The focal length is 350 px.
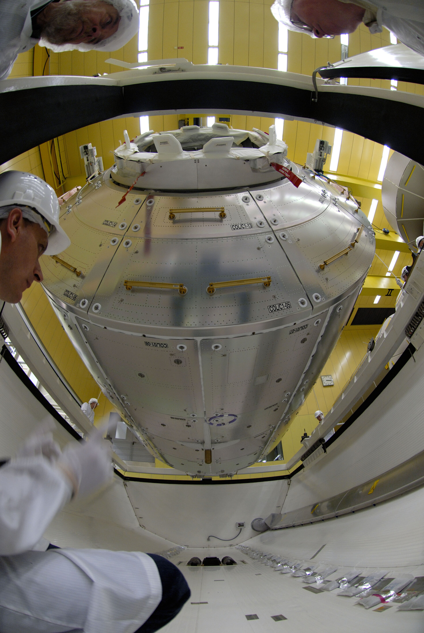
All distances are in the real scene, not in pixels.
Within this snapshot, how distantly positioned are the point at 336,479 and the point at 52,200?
5795 mm

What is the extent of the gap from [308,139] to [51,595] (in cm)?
1250

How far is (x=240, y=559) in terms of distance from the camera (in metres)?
6.41

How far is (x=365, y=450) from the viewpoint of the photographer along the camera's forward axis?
5129 mm

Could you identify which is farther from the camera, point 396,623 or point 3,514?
point 396,623

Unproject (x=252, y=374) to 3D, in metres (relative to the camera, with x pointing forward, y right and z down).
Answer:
(3.82, 0.44, 0.63)

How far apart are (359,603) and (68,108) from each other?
16.9 feet

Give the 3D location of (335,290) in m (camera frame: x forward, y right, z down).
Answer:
(3.71, 1.30, -0.28)

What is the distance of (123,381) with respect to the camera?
4082mm

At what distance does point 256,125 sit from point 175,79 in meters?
7.26

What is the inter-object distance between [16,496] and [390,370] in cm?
485

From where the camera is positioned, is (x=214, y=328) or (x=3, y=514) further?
(x=214, y=328)

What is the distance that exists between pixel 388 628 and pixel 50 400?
8.78 m

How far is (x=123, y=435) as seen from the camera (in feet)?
35.9

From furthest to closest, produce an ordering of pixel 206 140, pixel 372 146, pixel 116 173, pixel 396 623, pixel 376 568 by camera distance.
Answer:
pixel 372 146 → pixel 206 140 → pixel 116 173 → pixel 376 568 → pixel 396 623

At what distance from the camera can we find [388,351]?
4.89m

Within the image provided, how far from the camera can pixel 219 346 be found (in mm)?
3426

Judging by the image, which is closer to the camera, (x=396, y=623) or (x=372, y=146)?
(x=396, y=623)

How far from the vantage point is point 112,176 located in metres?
4.60

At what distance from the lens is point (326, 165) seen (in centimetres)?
1168

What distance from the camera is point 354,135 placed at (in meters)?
11.3

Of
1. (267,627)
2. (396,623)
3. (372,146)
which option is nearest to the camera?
(396,623)

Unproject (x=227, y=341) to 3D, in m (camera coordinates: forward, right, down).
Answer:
(3.40, 0.15, 0.25)
